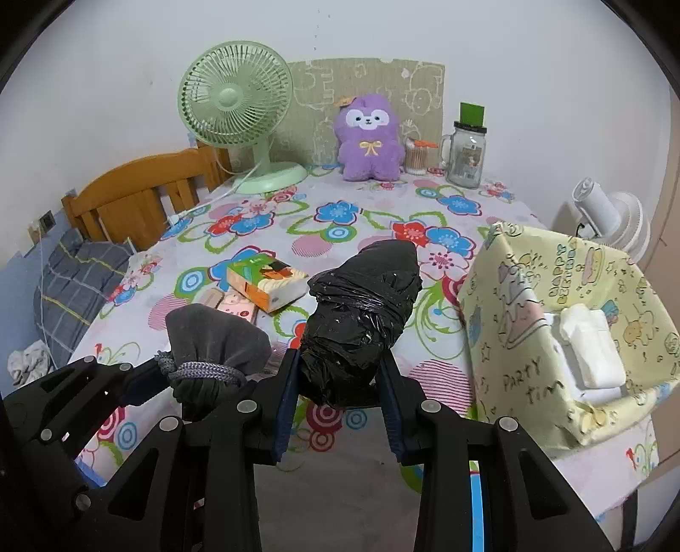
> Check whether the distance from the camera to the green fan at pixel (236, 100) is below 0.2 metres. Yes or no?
No
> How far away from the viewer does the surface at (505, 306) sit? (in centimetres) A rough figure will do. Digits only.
13
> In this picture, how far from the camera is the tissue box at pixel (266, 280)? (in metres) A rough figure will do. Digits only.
0.23
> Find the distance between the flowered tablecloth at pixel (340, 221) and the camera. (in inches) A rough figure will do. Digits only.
15
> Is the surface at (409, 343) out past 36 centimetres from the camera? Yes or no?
No
